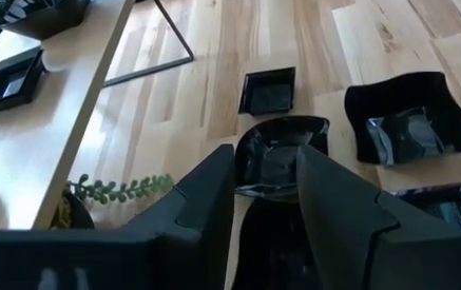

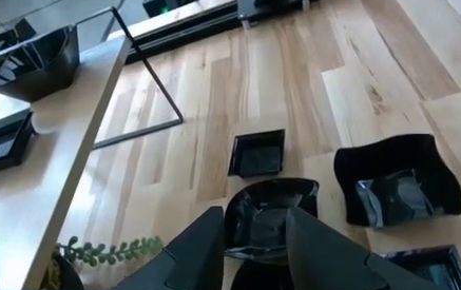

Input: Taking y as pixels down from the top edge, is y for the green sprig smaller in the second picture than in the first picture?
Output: no
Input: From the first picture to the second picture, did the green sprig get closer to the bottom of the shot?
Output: yes
